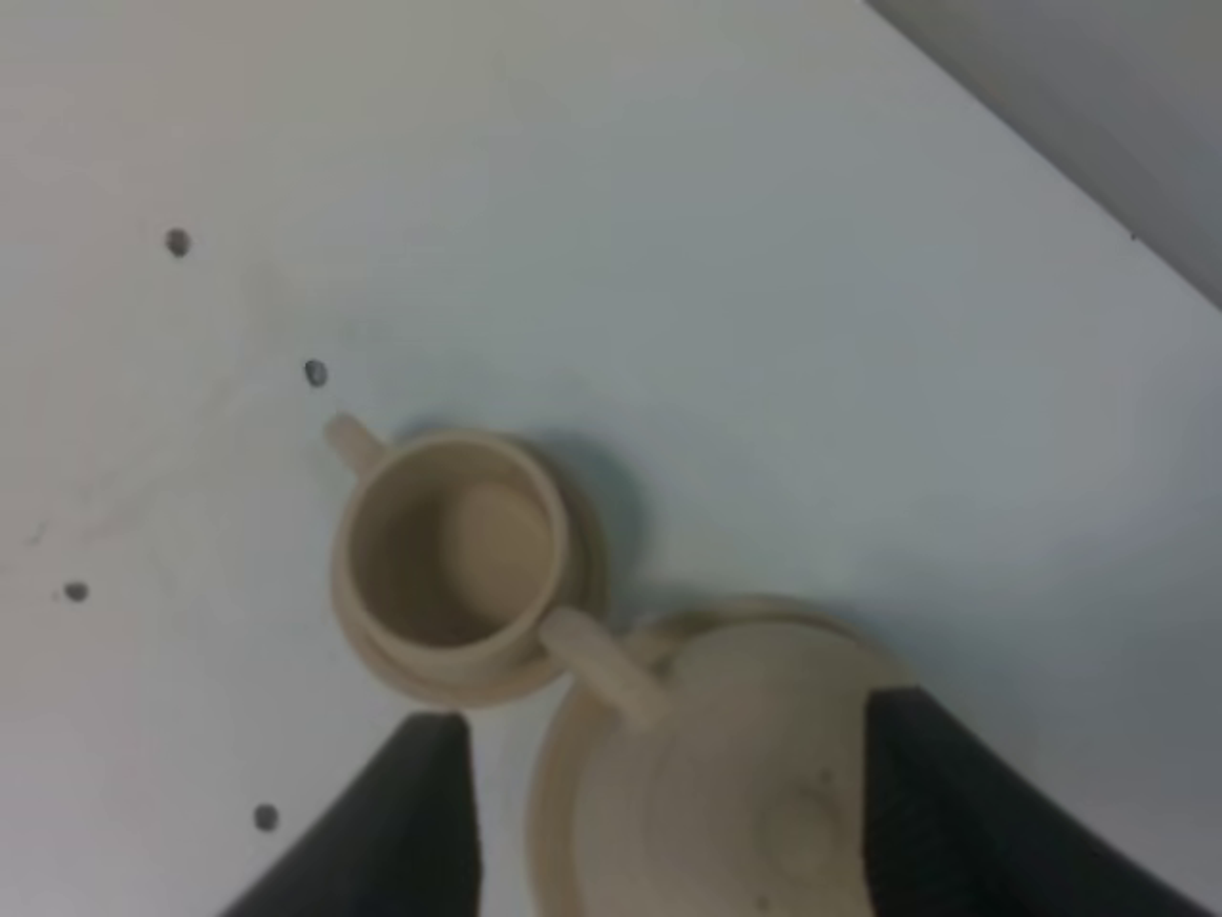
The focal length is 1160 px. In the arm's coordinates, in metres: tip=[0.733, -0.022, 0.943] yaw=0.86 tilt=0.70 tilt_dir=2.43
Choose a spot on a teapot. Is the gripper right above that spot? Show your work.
Teapot: pixel (745, 791)
Spot straight below the gripper: (609, 790)
Gap right in the picture ≈ 0.026 m
Gap up in the picture ≈ -0.001 m
Picture right, in the arm's axes = (cos(yaw), sin(yaw)) = (cos(0.86), sin(0.86)) = (0.652, 0.758)
Picture up, in the arm's axes = (-sin(yaw), cos(yaw)) = (-0.758, 0.652)
Move = gap right · picture right + gap up · picture up = 0.026 · (0.652, 0.758) + (-0.001) · (-0.758, 0.652) = (0.018, 0.019) m
Target = tip + move = (0.733, -0.022) + (0.018, 0.019) = (0.751, -0.003) m
Distance to move = √(0.018² + 0.019²) = 0.026 m
Lined up (within 0.02 m)? 0.026 ≥ 0.02, so no
